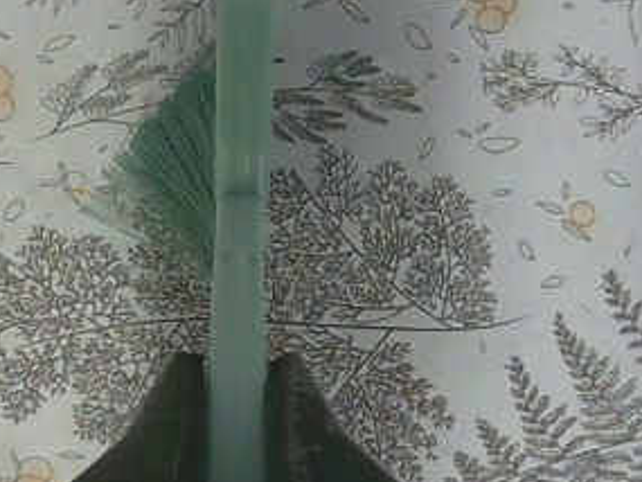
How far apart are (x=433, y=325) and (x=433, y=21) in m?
0.09

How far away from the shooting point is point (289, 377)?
132 millimetres

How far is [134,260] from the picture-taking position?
28.2cm

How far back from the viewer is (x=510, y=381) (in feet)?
0.96

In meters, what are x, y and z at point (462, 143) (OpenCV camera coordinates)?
(0.040, -0.028, 0.287)

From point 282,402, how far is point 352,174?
6.66 inches

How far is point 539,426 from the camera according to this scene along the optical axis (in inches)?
11.63

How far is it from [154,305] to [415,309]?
0.08 metres

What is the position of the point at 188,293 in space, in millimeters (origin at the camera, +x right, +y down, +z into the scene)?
(-40, 16, 284)

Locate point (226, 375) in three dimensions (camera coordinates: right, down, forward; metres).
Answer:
(-0.013, 0.018, 0.127)

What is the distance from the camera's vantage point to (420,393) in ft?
0.96

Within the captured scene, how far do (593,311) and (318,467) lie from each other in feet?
0.69

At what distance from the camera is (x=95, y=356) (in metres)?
0.28

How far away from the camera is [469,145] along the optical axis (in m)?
0.29

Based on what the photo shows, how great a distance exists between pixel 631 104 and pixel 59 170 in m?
0.17

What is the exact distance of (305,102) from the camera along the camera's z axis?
283 mm

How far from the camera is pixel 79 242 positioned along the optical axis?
0.28m

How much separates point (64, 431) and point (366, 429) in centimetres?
9.0
